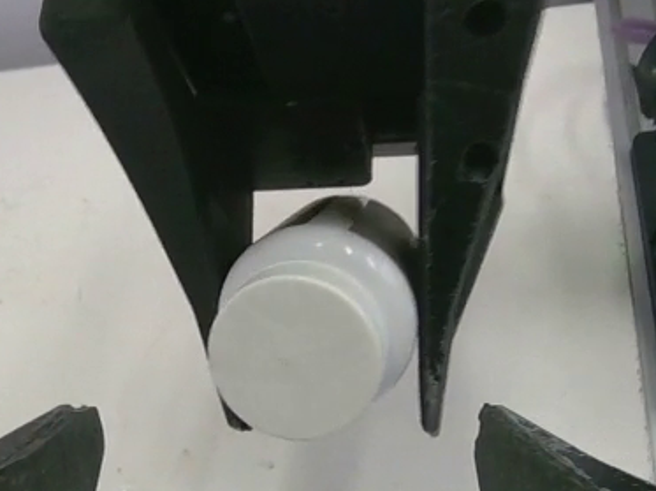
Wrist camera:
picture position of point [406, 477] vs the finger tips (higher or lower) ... lower
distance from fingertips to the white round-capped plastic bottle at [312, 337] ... 0.020 meters
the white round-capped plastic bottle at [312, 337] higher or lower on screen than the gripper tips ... higher
